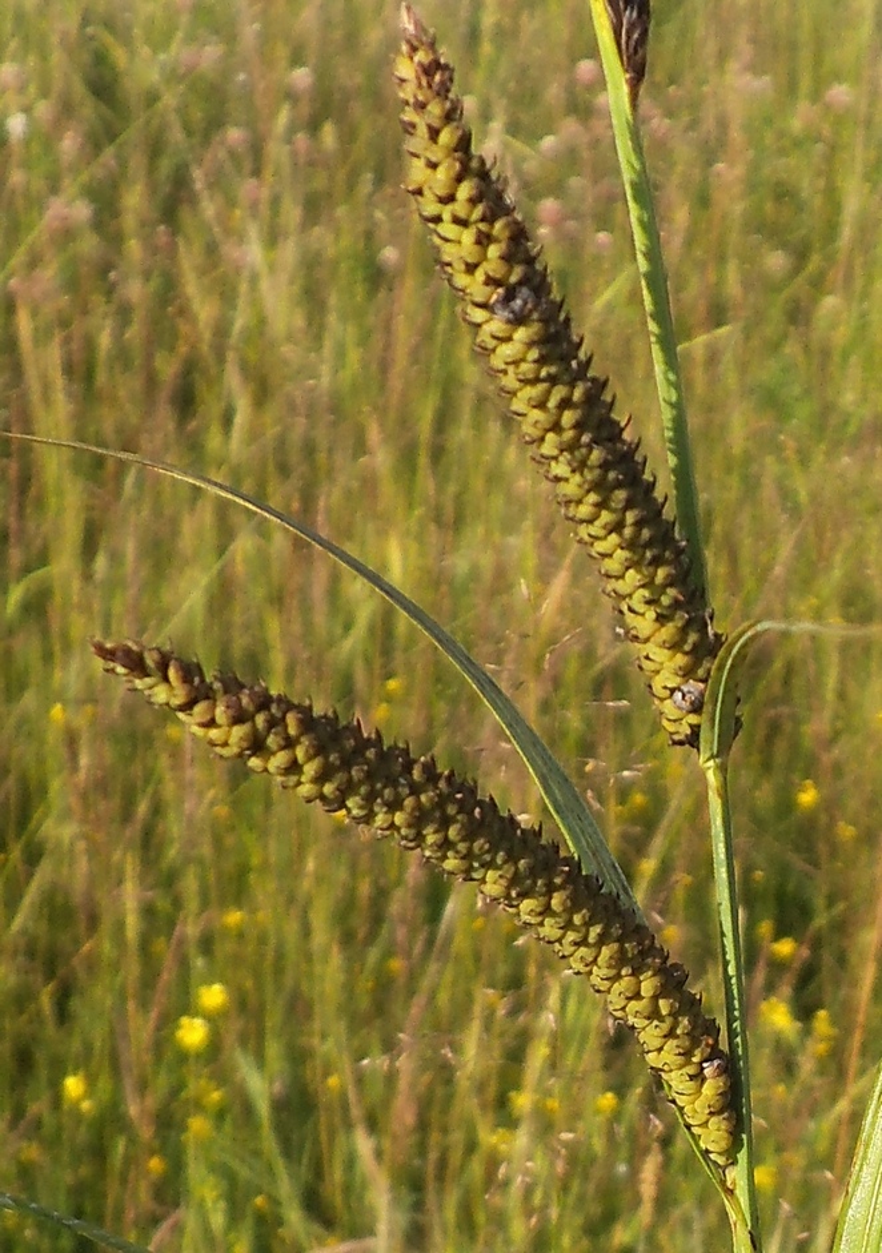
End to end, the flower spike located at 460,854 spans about 0.044 m.
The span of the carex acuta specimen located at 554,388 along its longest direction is 0.044 m.
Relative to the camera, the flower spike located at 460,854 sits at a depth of 0.144 m.
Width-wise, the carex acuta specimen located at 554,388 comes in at 0.005 m.
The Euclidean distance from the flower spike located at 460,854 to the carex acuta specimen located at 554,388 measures 0.027 m.
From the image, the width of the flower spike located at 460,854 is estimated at 0.005 m.
